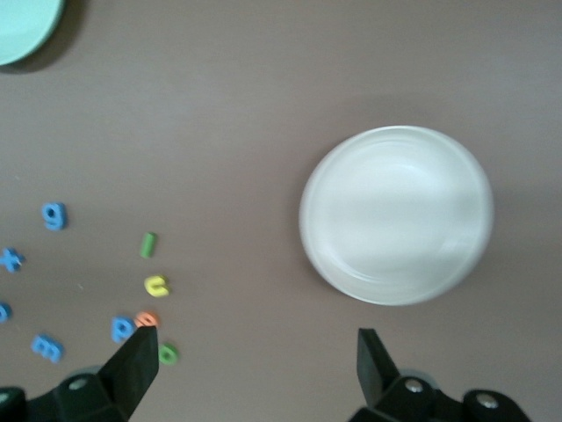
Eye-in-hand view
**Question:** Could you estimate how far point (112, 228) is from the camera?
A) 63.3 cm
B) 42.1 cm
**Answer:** B

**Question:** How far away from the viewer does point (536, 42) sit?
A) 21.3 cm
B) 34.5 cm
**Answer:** B

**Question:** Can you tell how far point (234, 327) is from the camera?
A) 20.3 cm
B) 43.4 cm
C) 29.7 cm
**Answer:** B

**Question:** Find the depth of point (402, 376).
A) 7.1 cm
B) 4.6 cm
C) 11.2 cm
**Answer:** C

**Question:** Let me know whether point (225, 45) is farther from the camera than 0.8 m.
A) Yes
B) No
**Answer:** B

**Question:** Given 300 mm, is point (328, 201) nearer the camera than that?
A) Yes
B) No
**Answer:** B

